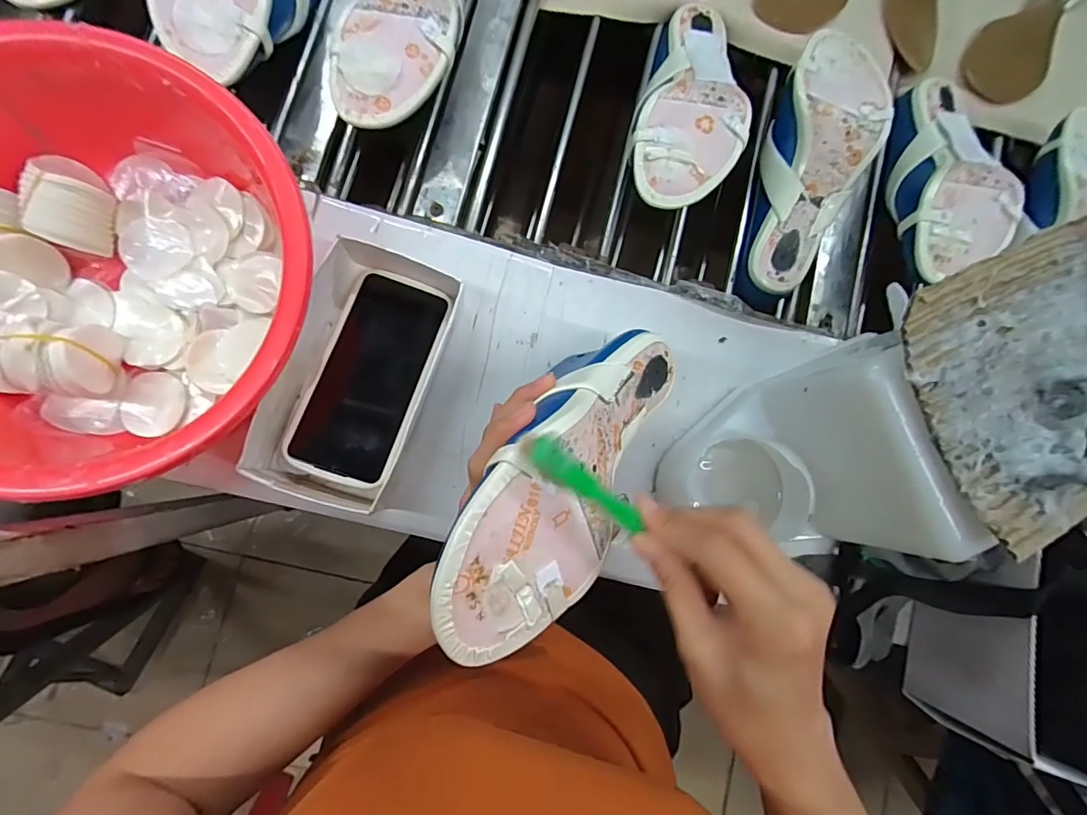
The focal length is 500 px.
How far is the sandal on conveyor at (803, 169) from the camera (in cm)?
48.4
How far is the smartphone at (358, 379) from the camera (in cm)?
38.7
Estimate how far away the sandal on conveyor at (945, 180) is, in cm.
49.4
